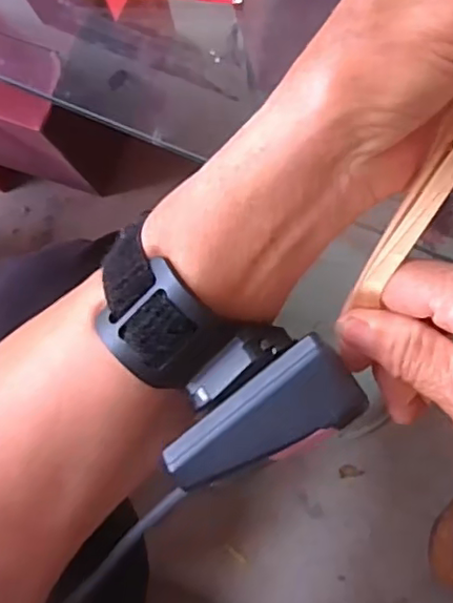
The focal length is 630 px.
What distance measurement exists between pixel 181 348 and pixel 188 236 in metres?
0.039

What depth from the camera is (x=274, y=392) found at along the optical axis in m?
0.230

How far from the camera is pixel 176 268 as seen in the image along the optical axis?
0.718 ft

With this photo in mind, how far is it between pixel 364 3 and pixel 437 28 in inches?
1.09

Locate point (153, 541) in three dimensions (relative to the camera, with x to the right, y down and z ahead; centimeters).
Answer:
(-7.3, 25.5, 76.2)

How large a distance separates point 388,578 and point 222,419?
24.99 inches

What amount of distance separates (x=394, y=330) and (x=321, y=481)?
0.594m

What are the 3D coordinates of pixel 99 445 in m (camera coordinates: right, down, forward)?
(-0.045, 0.050, 0.249)

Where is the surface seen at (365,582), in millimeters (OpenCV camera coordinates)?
(166, 314, 778)

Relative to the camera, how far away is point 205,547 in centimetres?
77.5

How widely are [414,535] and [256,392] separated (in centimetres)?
62.6

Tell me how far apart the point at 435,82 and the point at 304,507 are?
0.678 metres

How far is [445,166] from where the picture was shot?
21.3 centimetres

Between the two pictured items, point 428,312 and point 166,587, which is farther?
point 166,587

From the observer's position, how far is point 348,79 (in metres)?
0.183

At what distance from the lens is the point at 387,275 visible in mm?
227

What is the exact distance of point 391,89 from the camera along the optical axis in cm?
18.0

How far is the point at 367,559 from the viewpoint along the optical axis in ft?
2.558

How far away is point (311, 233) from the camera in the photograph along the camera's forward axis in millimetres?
217
